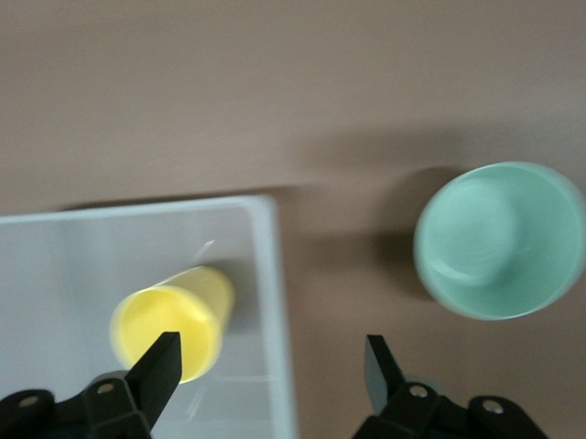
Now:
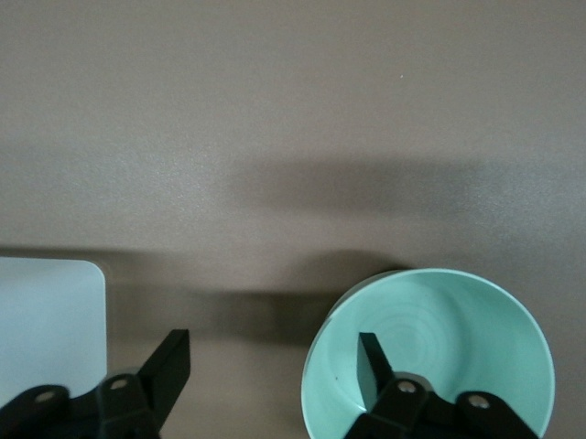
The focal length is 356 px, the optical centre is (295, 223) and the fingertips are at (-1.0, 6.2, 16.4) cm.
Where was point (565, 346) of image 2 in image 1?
out of view
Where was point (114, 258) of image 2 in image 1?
[277, 191]
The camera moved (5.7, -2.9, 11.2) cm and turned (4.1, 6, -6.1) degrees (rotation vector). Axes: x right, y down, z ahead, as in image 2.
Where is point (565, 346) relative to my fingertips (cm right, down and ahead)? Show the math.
In image 1: out of view, so can't triangulate
Depth by eye: about 21.6 cm
Right of the camera = (x - centre x) * depth / focal length = (565 - 295) * 21.6 / 356 = 16.4 cm
Down from the camera = (y - centre y) * depth / focal length = (346 - 223) * 21.6 / 356 = 7.5 cm
From the fingertips = (right, down, depth) - fingertips = (16.4, 7.5, 21.6) - (-1.0, 6.2, 16.4) = (17.4, 1.3, 5.2) cm
Would closing now pinch that exact spot? no
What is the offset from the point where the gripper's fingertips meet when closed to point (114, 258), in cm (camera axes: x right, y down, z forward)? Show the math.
In image 1: (277, 191)
Lens distortion: small
Without the rotation = (277, 191) rotated by (-4.1, -6, 6.1) degrees = (242, 213)
Disparity in x = 242 - 114 = 128 px
Pixels from centre = 242 - 295 = -53 px
Depth = (focal length * move right - pixels from centre * move ahead) / disparity = (356 * 5.7 - (-53) * 11.2) / 128 = (2029.2 - (-593.6)) / 128 = 2622.8 / 128 = 20.5 cm
Right of the camera = (x - centre x) * depth / focal length = (114 - 295) * 20.5 / 356 = -10.4 cm
Down from the camera = (y - centre y) * depth / focal length = (258 - 223) * 20.5 / 356 = 2.0 cm
From the fingertips = (right, down, depth) - fingertips = (-10.4, 2.0, 20.5) - (-1.0, 6.2, 16.4) = (-9.4, -4.2, 4.1) cm
Would closing now pinch that exact spot? no
